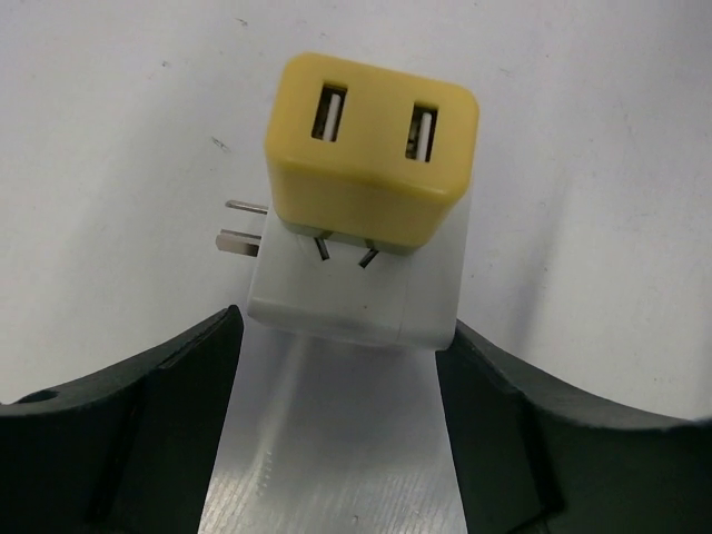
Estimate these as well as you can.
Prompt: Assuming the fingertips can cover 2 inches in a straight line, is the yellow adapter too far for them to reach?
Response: yes

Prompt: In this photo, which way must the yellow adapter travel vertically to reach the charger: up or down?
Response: down

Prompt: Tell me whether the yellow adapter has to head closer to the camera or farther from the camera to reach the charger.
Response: farther

